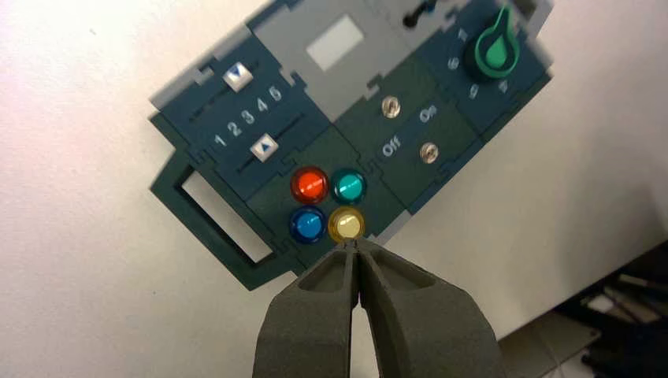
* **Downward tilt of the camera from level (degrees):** 80
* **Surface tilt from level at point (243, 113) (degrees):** 0
